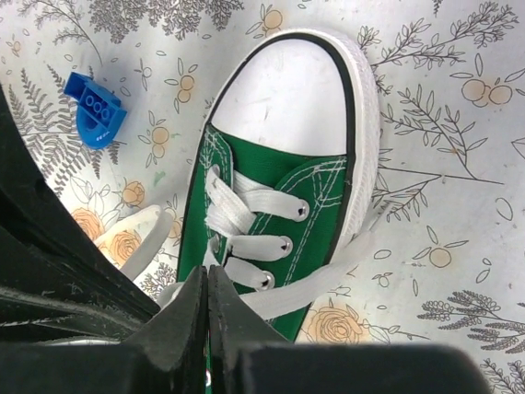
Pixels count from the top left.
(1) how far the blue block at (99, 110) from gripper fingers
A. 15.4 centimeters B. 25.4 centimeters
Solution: A. 15.4 centimeters
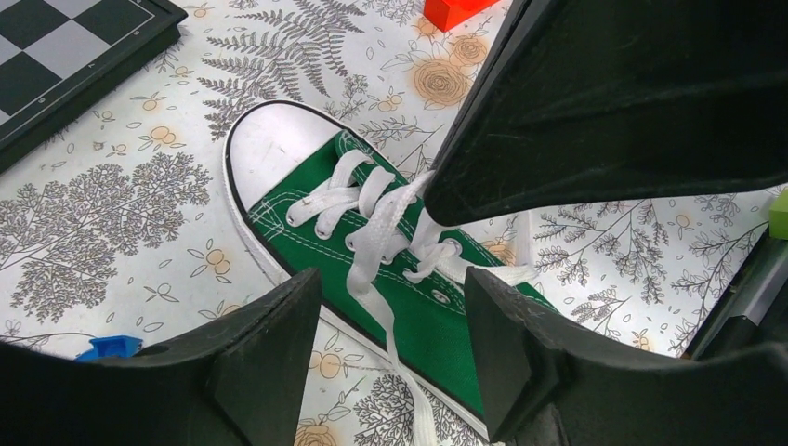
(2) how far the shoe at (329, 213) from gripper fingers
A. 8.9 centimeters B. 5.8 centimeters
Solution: B. 5.8 centimeters
